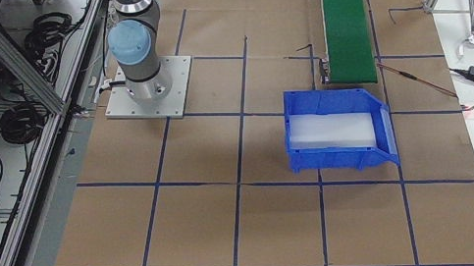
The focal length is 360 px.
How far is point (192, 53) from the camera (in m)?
1.309
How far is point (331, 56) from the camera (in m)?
1.209
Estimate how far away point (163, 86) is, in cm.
118.7
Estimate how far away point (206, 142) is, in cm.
113.2
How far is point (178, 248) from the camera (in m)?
0.975
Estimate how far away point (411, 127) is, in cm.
115.0
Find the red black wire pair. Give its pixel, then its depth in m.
(405, 75), 1.253 m
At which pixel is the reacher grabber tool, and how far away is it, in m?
(473, 38), 1.420 m
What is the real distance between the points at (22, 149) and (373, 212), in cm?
179.2
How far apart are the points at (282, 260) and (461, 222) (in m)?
0.506
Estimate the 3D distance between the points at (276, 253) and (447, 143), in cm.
62.3
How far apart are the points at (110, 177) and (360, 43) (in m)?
0.906
